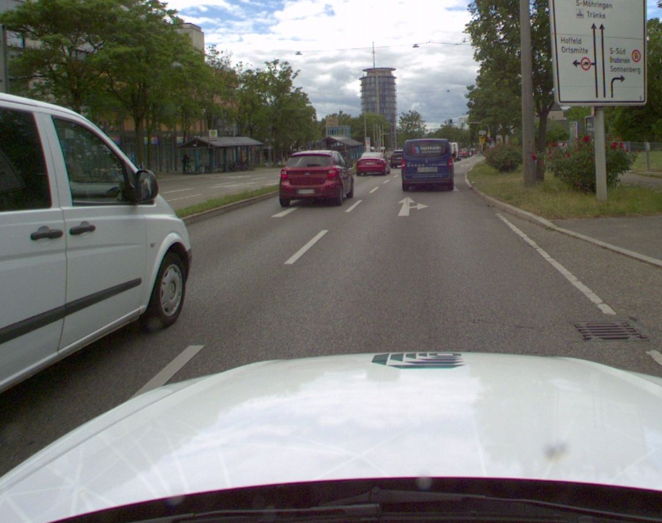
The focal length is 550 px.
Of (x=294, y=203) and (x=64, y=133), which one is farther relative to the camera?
(x=294, y=203)

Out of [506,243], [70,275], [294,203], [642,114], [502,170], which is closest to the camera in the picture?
[70,275]

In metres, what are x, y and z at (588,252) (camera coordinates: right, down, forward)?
(3.56, -0.09, 7.29)

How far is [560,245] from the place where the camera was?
7860mm

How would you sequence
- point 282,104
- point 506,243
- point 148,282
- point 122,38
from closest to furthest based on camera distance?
point 148,282, point 506,243, point 122,38, point 282,104

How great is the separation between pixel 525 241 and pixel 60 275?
265 inches

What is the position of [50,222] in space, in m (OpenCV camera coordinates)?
(-1.59, -0.25, 3.44)

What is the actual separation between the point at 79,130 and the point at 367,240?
5831 mm

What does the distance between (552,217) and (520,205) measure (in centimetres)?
177

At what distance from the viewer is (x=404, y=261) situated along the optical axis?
24.4ft

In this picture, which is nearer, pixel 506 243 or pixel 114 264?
pixel 114 264

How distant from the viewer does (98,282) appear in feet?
13.1

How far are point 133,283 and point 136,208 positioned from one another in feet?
1.87

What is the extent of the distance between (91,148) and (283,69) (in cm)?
7031

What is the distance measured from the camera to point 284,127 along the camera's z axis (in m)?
75.5

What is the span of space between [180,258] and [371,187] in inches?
670

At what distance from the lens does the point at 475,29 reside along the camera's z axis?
55.7ft

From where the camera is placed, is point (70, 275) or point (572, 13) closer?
point (70, 275)

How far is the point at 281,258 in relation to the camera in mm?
7992

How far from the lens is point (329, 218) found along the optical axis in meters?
12.1

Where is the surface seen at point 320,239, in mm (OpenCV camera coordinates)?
(-143, -393, 9447)

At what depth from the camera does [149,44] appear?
35660 mm

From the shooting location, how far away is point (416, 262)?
24.3 ft
